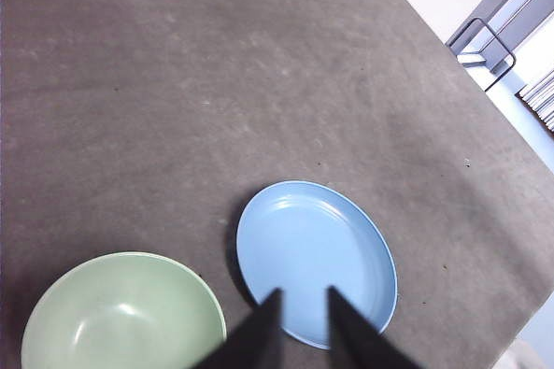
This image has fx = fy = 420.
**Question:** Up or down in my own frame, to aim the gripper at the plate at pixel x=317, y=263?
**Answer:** Down

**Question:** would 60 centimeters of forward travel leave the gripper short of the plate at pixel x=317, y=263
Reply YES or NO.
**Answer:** NO

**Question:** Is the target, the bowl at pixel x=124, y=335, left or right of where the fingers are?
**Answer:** Left

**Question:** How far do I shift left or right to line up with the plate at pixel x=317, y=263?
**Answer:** Right 1.1 centimeters

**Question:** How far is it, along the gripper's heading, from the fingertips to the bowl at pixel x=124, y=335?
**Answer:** 18.0 centimeters

